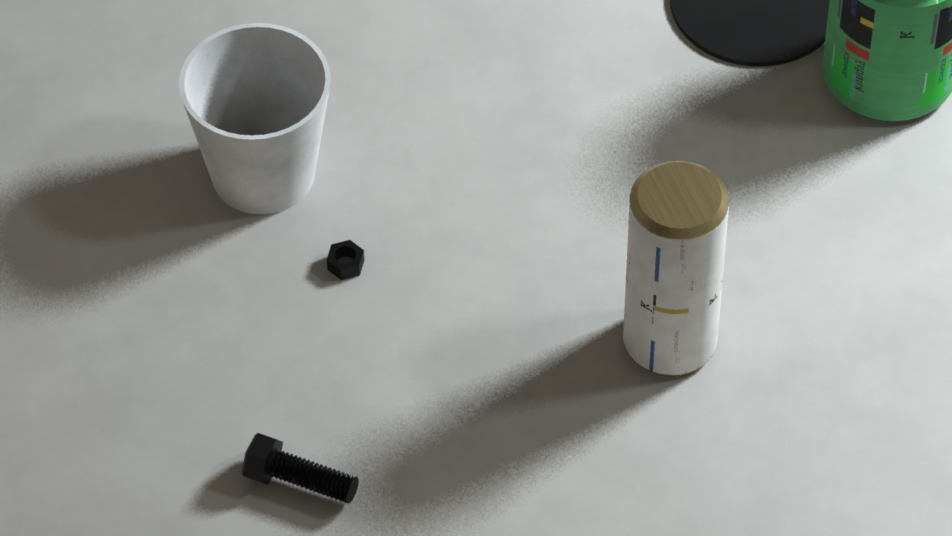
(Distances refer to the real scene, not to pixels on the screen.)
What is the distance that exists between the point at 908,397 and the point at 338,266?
13.03 inches

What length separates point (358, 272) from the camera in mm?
1950

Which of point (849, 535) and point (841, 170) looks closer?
point (849, 535)

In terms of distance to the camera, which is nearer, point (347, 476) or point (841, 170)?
point (347, 476)

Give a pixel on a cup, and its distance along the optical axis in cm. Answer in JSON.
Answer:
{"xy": [255, 100], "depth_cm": 199.2}

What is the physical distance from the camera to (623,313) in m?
1.935

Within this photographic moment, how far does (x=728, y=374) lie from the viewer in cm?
190.9

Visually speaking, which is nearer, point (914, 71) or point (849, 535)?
point (849, 535)

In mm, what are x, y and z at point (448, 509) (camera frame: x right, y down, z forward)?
(-15, 132, 1857)

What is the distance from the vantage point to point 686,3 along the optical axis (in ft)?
6.789

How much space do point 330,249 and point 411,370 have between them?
92mm

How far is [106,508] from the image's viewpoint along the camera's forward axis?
6.099 ft

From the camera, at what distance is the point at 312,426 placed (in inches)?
74.43

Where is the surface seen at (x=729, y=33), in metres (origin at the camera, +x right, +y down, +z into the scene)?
(0.153, -0.141, 2.054)

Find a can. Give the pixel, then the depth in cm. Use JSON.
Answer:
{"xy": [674, 267], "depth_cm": 182.4}

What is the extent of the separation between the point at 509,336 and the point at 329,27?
0.254m

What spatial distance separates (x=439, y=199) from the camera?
1985mm

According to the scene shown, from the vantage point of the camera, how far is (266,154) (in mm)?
1919

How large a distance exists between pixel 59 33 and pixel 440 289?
0.303 metres
